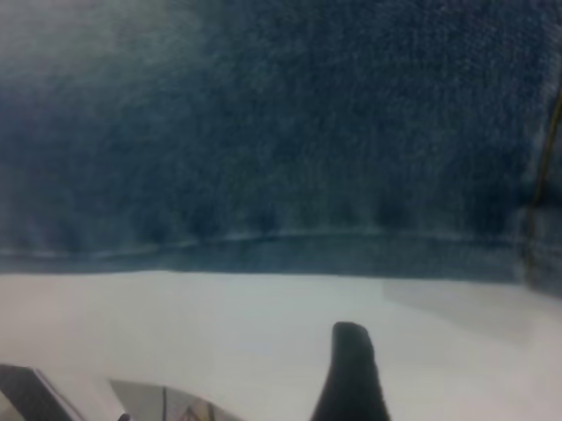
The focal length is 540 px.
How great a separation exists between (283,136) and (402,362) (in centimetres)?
8.0

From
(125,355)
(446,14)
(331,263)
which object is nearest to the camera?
(446,14)

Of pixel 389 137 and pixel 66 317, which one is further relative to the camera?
pixel 66 317

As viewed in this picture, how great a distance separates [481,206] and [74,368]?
0.199 metres

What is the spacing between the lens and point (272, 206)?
5.79 inches

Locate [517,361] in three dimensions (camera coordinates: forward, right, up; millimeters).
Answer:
(148, 64, -41)

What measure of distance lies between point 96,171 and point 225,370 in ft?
0.290

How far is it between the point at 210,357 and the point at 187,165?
3.34 inches

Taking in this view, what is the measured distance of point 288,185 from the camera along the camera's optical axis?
14.1 cm

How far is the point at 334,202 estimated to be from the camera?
138 mm

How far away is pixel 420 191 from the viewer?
12.7cm

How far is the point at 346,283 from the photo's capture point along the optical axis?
158mm

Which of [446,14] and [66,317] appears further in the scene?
[66,317]

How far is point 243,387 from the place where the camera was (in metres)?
0.203

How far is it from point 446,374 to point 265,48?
107 millimetres

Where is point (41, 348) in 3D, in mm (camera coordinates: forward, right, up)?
(248, -110, -63)

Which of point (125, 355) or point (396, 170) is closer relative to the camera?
point (396, 170)

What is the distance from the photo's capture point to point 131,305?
20.5 centimetres

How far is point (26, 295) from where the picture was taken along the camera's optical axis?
230 millimetres

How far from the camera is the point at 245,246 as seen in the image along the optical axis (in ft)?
0.518

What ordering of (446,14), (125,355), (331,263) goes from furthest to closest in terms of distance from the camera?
(125,355) → (331,263) → (446,14)

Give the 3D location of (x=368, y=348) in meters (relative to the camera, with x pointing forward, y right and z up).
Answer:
(0.110, 0.018, -0.028)
